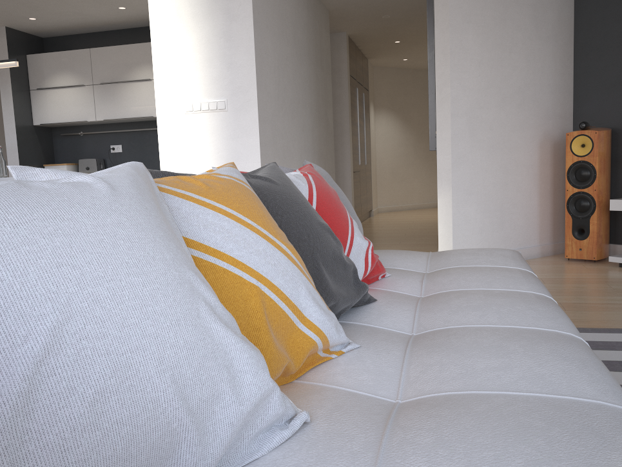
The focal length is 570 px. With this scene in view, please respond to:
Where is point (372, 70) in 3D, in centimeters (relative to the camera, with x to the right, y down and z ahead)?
(102, -271, 951)

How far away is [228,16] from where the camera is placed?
3820 millimetres

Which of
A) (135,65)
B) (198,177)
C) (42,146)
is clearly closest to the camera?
(198,177)

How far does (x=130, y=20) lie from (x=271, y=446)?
20.9 feet

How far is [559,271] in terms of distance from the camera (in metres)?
4.11

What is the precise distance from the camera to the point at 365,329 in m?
1.37

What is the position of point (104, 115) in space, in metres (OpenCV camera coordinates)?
(-2.32, -1.32, 6.43)

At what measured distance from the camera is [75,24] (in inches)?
249

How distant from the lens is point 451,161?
4.18 meters

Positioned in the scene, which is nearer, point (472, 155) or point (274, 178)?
point (274, 178)

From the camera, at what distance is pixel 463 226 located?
14.1ft

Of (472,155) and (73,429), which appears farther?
(472,155)

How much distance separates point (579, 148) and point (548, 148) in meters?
0.36

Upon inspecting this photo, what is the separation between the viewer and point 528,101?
179 inches

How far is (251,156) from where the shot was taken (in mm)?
3897

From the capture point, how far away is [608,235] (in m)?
4.48

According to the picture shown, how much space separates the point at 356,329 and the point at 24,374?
0.91m

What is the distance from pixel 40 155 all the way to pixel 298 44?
12.0 feet

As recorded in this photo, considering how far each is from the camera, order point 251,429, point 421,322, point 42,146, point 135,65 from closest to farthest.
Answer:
1. point 251,429
2. point 421,322
3. point 135,65
4. point 42,146

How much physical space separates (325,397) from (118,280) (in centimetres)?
46

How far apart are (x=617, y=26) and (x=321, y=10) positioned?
2.73 m

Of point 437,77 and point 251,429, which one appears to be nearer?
point 251,429

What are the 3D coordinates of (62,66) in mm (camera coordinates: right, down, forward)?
(-2797, -1878, 6477)
